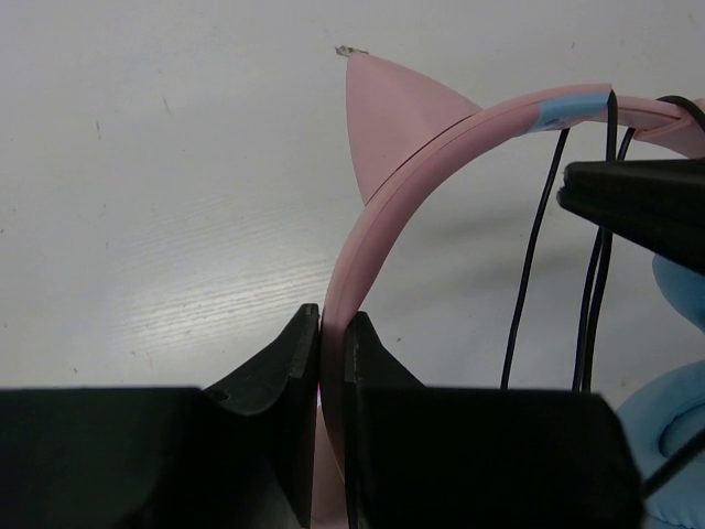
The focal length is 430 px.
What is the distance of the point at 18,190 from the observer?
0.38 m

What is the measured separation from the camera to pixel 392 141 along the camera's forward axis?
13.4 cm

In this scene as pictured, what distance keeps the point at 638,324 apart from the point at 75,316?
0.49 meters

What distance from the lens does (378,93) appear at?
0.14 meters

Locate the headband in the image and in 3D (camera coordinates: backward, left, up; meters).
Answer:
(441, 138), at (-0.126, -0.026, 0.038)

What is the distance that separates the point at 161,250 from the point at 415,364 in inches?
9.56

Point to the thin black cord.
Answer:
[593, 309]

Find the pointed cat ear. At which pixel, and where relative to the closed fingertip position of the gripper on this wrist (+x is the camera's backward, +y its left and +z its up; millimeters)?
[391, 120], offset (13, -18, 63)

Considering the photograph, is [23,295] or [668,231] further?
[23,295]

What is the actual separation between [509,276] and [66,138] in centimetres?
41.3

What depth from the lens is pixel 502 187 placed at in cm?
38.7

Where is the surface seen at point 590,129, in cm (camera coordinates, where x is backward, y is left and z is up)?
(-39.3, -21.8, 12.7)

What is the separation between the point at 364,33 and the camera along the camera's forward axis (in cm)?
39.6

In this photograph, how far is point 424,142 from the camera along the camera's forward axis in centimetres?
12.7

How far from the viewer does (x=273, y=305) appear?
37.6 cm

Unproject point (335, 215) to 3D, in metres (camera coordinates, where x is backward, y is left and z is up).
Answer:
(-0.383, 0.015, 0.047)

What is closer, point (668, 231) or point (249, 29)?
point (668, 231)

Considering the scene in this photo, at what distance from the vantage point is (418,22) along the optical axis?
398 millimetres

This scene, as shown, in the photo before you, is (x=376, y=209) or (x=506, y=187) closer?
(x=376, y=209)

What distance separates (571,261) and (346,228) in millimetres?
202
